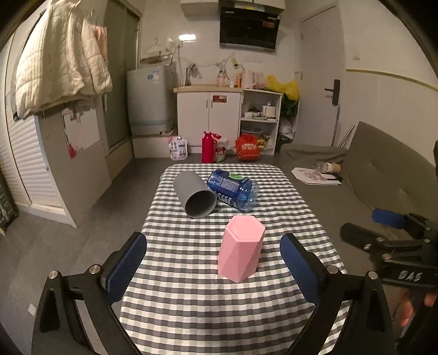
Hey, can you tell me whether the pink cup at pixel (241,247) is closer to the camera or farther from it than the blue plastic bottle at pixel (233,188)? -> Closer
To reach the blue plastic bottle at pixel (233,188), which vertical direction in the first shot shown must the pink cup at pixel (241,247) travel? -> Up
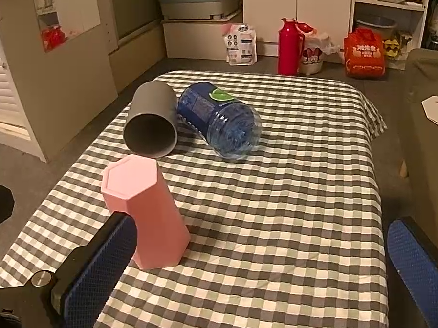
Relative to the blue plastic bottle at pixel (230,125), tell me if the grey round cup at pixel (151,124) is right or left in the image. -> Left
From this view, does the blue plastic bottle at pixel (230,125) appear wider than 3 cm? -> Yes
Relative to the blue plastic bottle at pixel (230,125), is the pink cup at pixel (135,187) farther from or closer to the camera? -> Closer
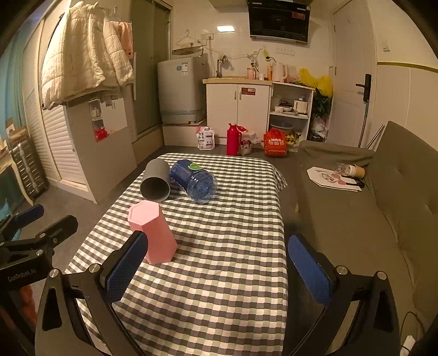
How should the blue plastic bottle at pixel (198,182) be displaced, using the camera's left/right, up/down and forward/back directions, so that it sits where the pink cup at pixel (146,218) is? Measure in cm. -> Left 5.5 cm, then down 5.0 cm, then back 14.3 cm
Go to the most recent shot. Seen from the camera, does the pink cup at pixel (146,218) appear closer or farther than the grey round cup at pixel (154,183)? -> Closer
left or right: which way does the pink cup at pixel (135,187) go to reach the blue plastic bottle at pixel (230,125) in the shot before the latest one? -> Right
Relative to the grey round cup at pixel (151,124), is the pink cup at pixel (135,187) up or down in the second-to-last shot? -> Down
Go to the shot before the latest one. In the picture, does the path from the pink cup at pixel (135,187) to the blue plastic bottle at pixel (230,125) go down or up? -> Up
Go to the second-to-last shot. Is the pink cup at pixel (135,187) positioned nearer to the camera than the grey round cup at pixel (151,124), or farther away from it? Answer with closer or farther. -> Closer
